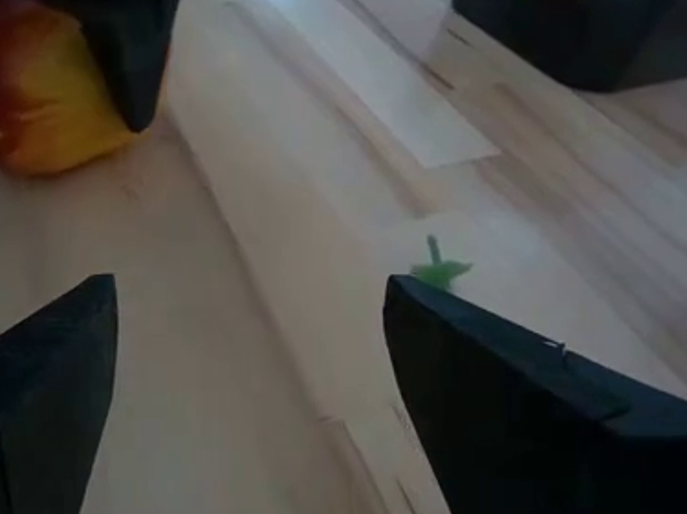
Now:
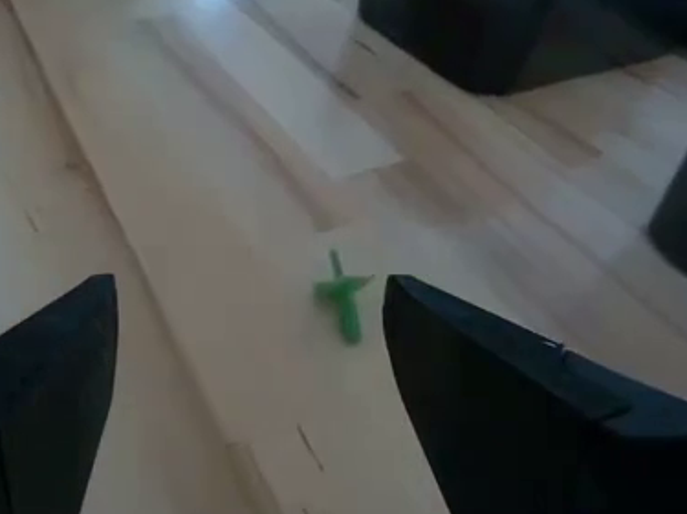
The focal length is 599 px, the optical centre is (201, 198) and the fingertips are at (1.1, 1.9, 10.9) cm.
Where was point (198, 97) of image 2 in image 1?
[290, 81]
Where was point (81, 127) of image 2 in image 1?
[176, 102]
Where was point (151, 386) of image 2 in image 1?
[247, 359]
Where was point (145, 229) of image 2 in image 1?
[240, 206]
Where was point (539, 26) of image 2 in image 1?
[654, 20]
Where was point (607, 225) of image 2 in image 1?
out of view
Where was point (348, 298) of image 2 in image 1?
[447, 282]
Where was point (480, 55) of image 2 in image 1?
[585, 49]
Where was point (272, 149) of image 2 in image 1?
[365, 135]
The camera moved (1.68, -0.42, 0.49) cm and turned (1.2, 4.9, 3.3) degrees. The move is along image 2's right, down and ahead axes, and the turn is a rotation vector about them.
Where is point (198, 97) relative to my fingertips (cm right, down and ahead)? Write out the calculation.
Match in image 1: (290, 81)
Lens distortion: small
Corrected for the turn = (290, 81) rotated by (-1.2, -4.9, -3.3) degrees = (232, 92)
Shift in x = 232 - 198 = 34 px
Pixels from centre = 232 - 201 = 31 px
Depth = (focal length * move right - pixels from centre * move ahead) / shift = (599 * 1.68 - 31 * 0.49) / 34 = (1006.32 - 15.19) / 34 = 991.13 / 34 = 29.2 cm
Right of the camera = (x - centre x) * depth / focal length = (198 - 201) * 29.2 / 599 = -0.1 cm
Down from the camera = (y - centre y) * depth / focal length = (97 - 198) * 29.2 / 599 = -4.9 cm
From the fingertips = (right, down, depth) - fingertips = (-0.1, -4.9, 29.2) - (1.1, 1.9, 10.9) = (-1.2, -6.8, 18.3) cm
Would the fingertips close on that exact spot? no
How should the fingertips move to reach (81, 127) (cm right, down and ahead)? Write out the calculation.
Match in image 1: (176, 102)
Lens distortion: small
Corrected for the turn = (176, 102) rotated by (-1.2, -4.9, -3.3) degrees = (119, 117)
Shift in x = 119 - 81 = 38 px
Pixels from centre = 119 - 201 = -82 px
Depth = (focal length * move right - pixels from centre * move ahead) / shift = (599 * 1.68 - (-82) * 0.49) / 38 = (1006.32 - (-40.18)) / 38 = 1046.5 / 38 = 27.5 cm
Right of the camera = (x - centre x) * depth / focal length = (81 - 201) * 27.5 / 599 = -5.5 cm
Down from the camera = (y - centre y) * depth / focal length = (127 - 198) * 27.5 / 599 = -3.3 cm
From the fingertips = (right, down, depth) - fingertips = (-5.5, -3.3, 27.5) - (1.1, 1.9, 10.9) = (-6.6, -5.2, 16.6) cm
Would the fingertips close on that exact spot? no
